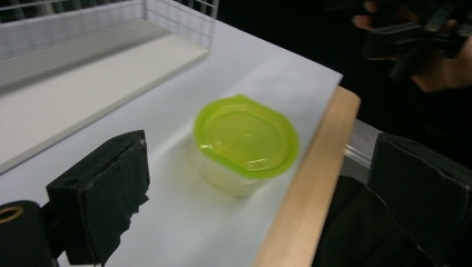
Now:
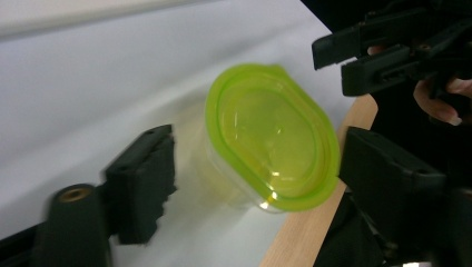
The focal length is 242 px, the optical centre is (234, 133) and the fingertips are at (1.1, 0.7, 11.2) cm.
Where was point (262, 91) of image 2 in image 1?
[231, 114]
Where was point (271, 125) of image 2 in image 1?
[243, 132]
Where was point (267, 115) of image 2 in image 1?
[236, 126]
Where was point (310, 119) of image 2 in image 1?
[271, 121]
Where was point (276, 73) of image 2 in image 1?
[240, 100]
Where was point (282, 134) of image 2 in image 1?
[252, 135]
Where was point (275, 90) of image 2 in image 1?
[241, 110]
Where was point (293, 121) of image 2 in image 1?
[258, 126]
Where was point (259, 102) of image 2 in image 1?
[229, 121]
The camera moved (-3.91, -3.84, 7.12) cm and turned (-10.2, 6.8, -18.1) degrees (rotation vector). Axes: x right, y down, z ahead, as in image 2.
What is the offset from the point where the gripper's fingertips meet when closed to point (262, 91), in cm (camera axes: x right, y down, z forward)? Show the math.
Match in image 1: (231, 114)
Lens distortion: small
Without the rotation = (231, 114) rotated by (10.2, -6.8, 18.1) degrees = (215, 65)
Shift in x = 215 − 262 = -47 px
Pixels from centre = 215 − 234 = -19 px
Depth = (focal length × move right − pixels from centre × move ahead) ÷ shift = (242 × (-3.91) − (-19) × 7.12) ÷ (-47) = (-946.22 − (-135.28)) ÷ (-47) = -810.94 ÷ (-47) = 17.3 cm
Right of the camera = (x − centre x) × depth ÷ focal length = (262 − 234) × 17.3 ÷ 242 = 2.0 cm
Down from the camera = (y − centre y) × depth ÷ focal length = (91 − 133) × 17.3 ÷ 242 = -3.0 cm
Offset = (right, down, depth) − fingertips = (2.0, -3.0, 17.3) − (1.1, 0.7, 11.2) = (0.9, -3.7, 6.1) cm
Between the fingers? no
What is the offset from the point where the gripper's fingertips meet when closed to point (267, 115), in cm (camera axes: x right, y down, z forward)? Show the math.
Match in image 1: (236, 126)
Lens distortion: small
Without the rotation = (236, 126) rotated by (10.2, -6.8, 18.1) degrees = (216, 79)
Shift in x = 216 − 267 = -51 px
Pixels from centre = 216 − 234 = -18 px
Depth = (focal length × move right − pixels from centre × move ahead) ÷ shift = (242 × (-3.91) − (-18) × 7.12) ÷ (-51) = (-946.22 − (-128.16)) ÷ (-51) = -818.06 ÷ (-51) = 16.0 cm
Right of the camera = (x − centre x) × depth ÷ focal length = (267 − 234) × 16.0 ÷ 242 = 2.2 cm
Down from the camera = (y − centre y) × depth ÷ focal length = (115 − 133) × 16.0 ÷ 242 = -1.2 cm
Offset = (right, down, depth) − fingertips = (2.2, -1.2, 16.0) − (1.1, 0.7, 11.2) = (1.1, -1.9, 4.8) cm
Between the fingers? no
